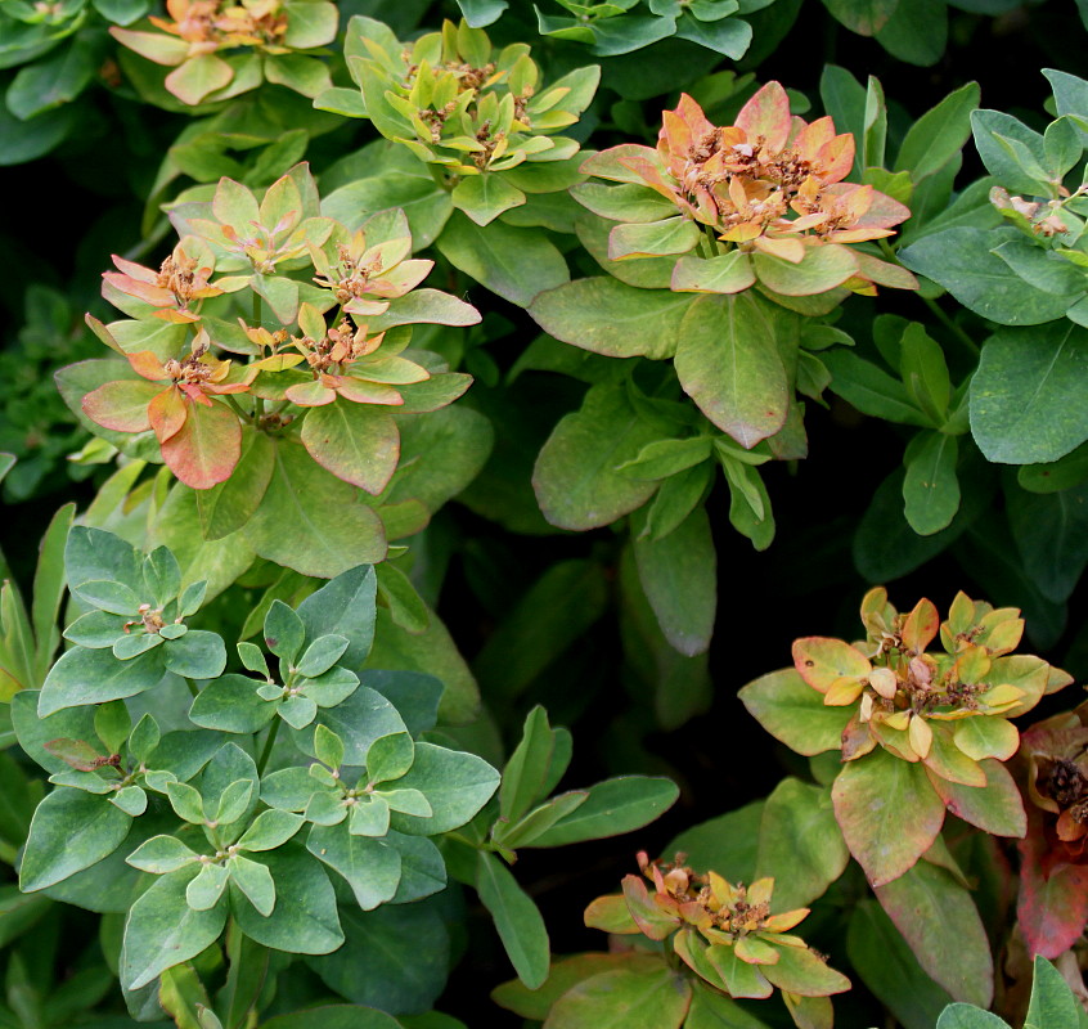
depth of the lanceolate leaf at pixel 612,318
[a] 818 mm [b] 385 mm
[b] 385 mm
depth of the green leaf at pixel 981,275
[a] 122 mm [b] 380 mm [c] 216 mm
[b] 380 mm
depth of the cluster of small leaves at pixel 220,781
[a] 571 mm [b] 351 mm
[b] 351 mm
depth of the leaf rosette at pixel 746,203
[a] 363 mm [b] 230 mm
[a] 363 mm
